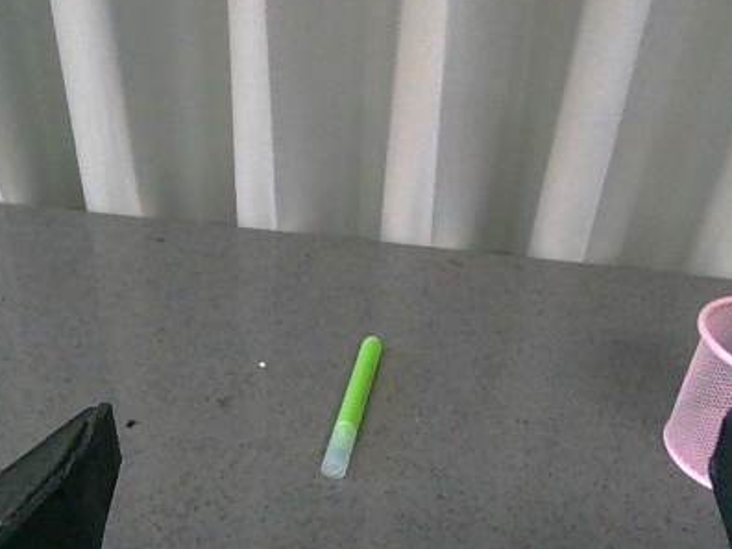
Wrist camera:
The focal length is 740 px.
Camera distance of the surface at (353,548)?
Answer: 410 millimeters.
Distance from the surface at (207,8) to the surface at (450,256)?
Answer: 314 millimeters.
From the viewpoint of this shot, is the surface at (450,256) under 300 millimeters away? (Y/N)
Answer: N.
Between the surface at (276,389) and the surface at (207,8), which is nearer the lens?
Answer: The surface at (276,389).
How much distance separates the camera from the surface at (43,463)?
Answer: 82 millimeters.
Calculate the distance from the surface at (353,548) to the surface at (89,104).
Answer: 475 millimeters.
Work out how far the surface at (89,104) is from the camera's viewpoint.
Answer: 671 millimeters.
